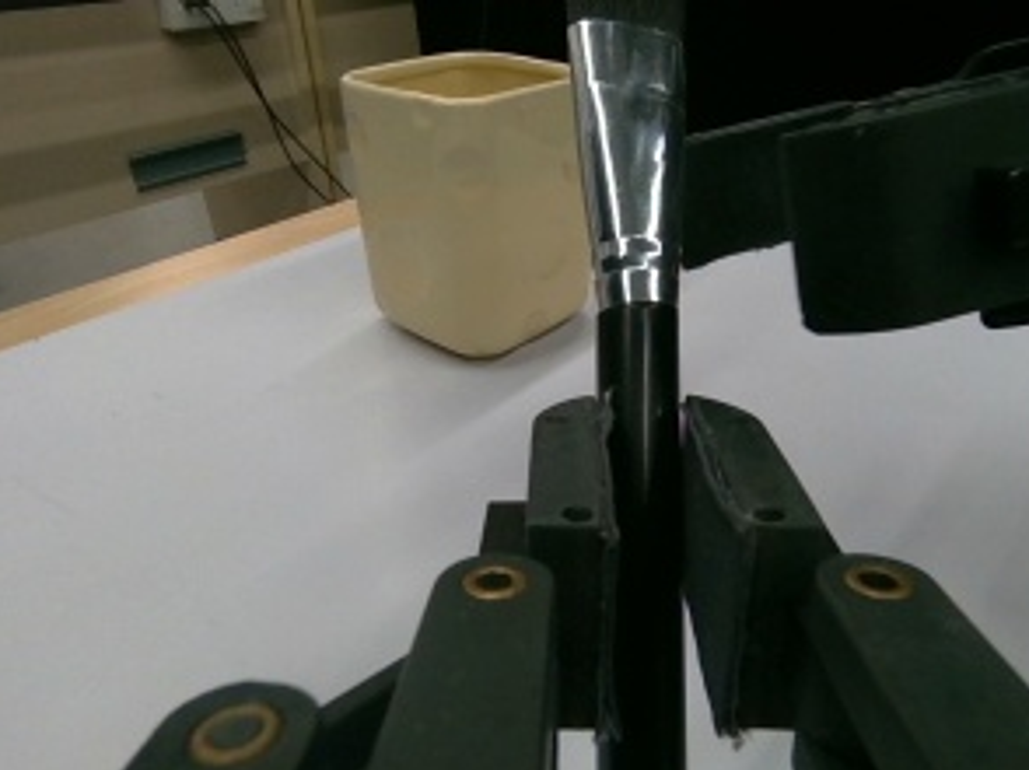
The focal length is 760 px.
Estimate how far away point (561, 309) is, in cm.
34.0
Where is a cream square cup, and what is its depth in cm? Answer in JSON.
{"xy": [463, 145], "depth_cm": 27.0}
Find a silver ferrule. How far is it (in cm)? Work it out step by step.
Location: (621, 54)
Edge pixels: (582, 163), (680, 158)
Size in pixels = sqrt((680 - 582)^2 + (163 - 158)^2) = 98 px
Actual size ≈ 1.3 cm
Distance = focal length * actual size / size in pixels = 760 * 1.3 / 98 = 10.1 cm
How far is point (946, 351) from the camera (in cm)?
33.4
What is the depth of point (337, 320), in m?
0.36
